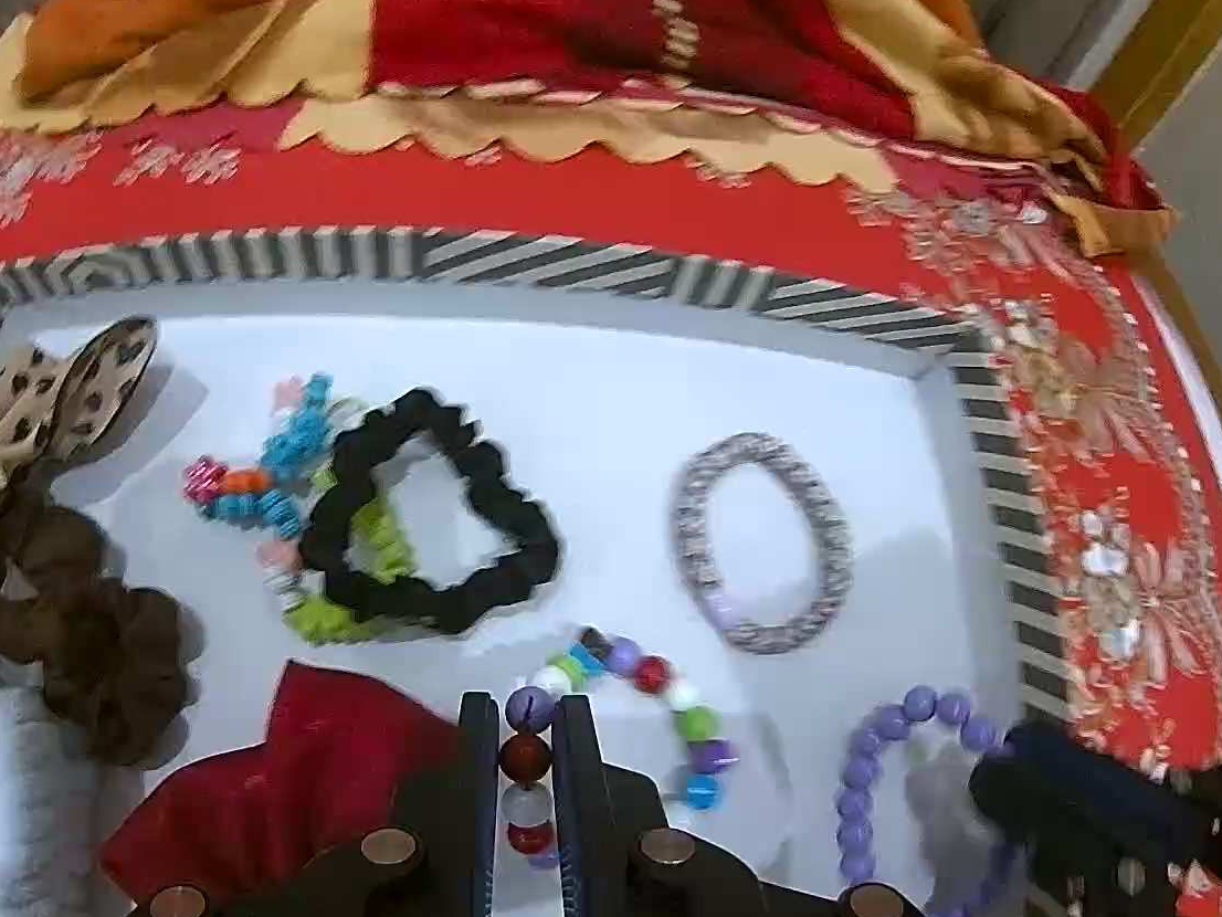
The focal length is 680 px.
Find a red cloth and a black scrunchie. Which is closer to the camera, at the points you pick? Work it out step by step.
Red cloth: pixel (242, 819), depth ≈ 12.9 cm
Black scrunchie: pixel (408, 599), depth ≈ 15.6 cm
Comparison: 12.9 < 15.6
Answer: red cloth
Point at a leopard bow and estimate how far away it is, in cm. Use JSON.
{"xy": [45, 410], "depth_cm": 14.7}
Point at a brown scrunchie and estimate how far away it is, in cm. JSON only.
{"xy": [101, 639], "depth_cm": 13.9}
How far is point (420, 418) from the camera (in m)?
0.172
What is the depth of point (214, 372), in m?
0.186
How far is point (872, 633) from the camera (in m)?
0.182
